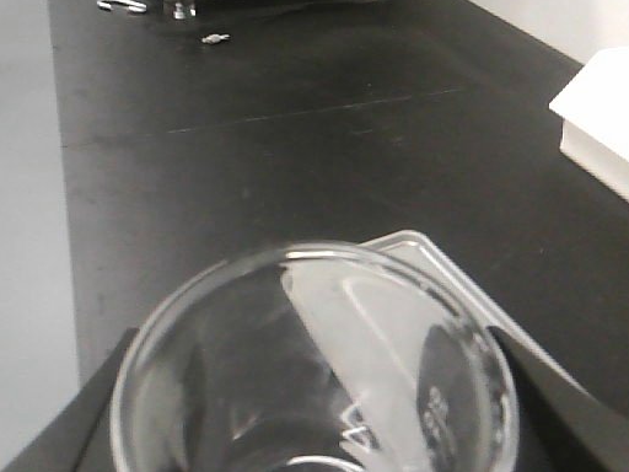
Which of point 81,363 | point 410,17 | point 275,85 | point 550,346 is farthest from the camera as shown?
point 410,17

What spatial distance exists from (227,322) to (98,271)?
0.450 metres

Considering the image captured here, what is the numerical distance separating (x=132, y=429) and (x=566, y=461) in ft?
0.201

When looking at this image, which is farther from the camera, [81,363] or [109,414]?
[81,363]

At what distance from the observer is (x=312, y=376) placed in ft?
0.395

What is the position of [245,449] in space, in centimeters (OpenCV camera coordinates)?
(-1.3, 4.0, 11.7)

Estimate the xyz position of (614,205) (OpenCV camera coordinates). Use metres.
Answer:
(0.306, -0.031, 0.629)

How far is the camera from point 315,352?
12.1 cm

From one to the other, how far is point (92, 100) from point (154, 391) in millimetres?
770

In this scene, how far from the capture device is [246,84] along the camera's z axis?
848 mm

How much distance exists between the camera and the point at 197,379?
110 mm

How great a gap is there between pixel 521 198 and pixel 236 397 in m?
0.570

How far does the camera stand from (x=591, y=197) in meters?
0.640

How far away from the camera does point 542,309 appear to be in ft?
1.655

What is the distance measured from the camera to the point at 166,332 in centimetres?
10.5

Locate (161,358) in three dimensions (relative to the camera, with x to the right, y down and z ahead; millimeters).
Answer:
(-26, 20, 104)

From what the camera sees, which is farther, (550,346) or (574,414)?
(550,346)

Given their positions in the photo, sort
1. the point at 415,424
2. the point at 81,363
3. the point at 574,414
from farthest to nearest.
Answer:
the point at 81,363
the point at 415,424
the point at 574,414

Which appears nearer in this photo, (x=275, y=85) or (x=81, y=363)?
(x=81, y=363)

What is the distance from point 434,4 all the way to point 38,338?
3.433 ft

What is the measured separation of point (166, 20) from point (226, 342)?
1.033 meters

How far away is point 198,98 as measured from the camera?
80.4cm

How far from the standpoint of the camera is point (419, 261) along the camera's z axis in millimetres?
539
